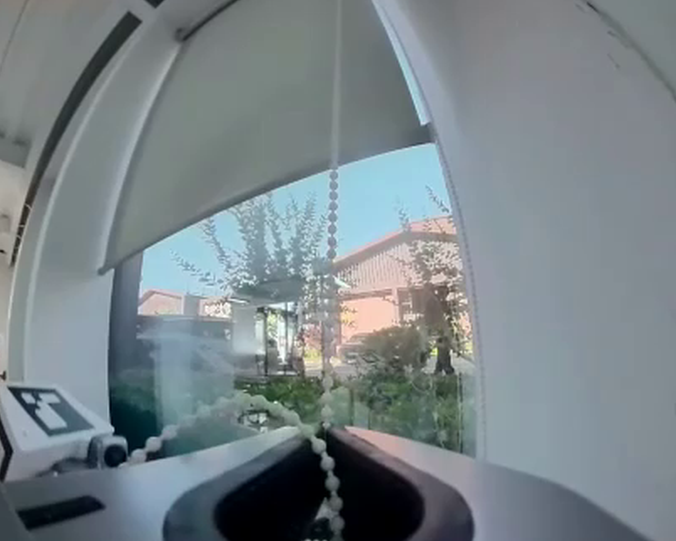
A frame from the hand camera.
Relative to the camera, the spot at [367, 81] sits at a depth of 0.318 m.
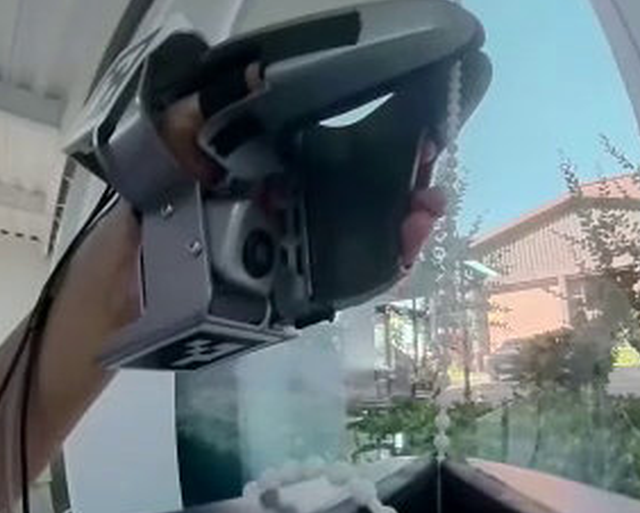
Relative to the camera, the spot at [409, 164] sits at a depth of 0.141 m.
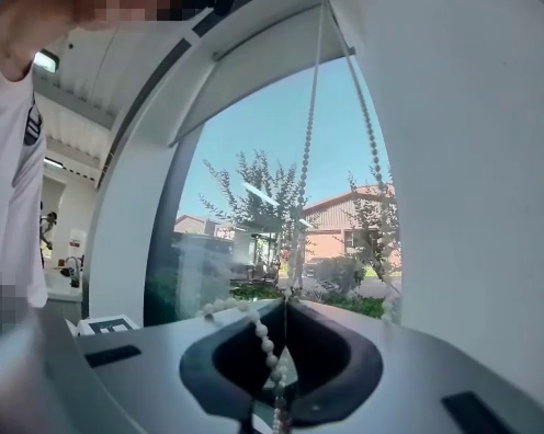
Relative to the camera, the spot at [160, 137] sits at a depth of 0.619 m.
